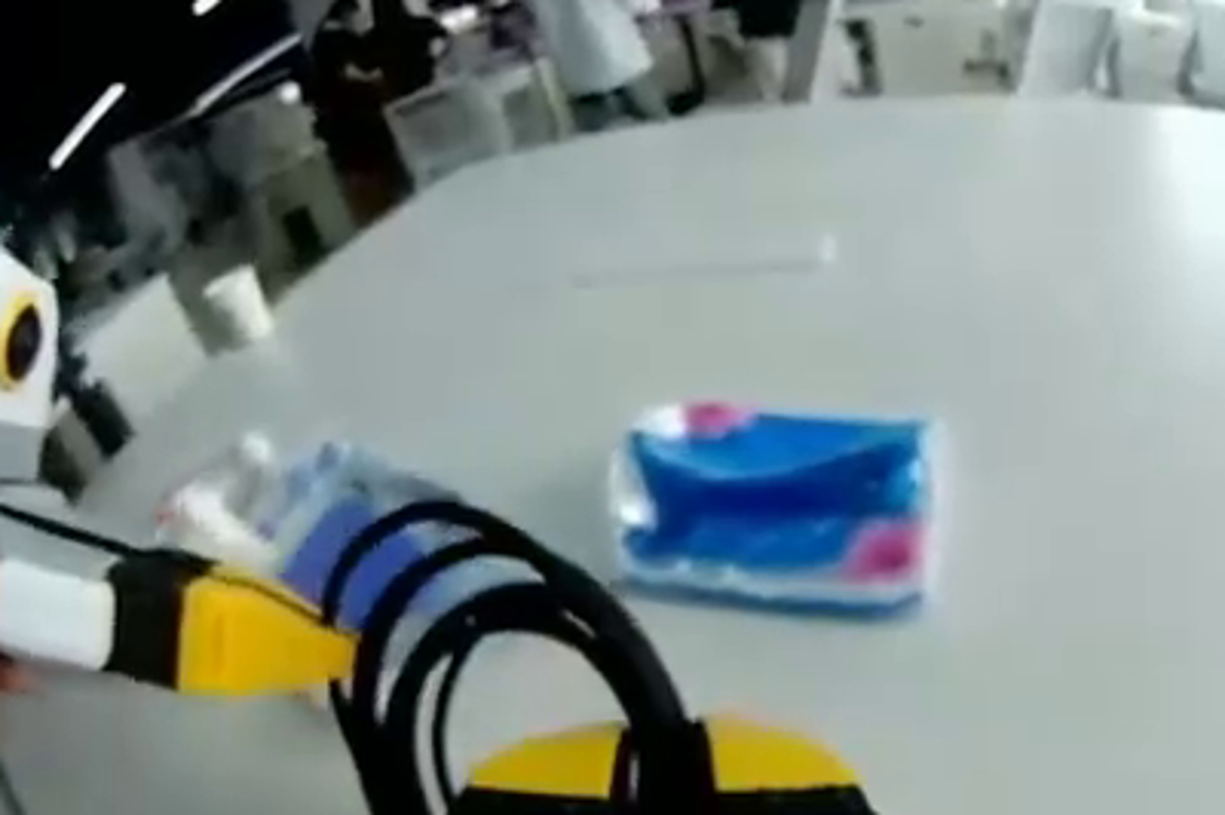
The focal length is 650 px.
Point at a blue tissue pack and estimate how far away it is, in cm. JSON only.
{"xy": [767, 510], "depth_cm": 26.9}
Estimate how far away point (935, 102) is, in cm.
80.1
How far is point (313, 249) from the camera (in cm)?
403.9
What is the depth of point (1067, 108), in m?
0.694
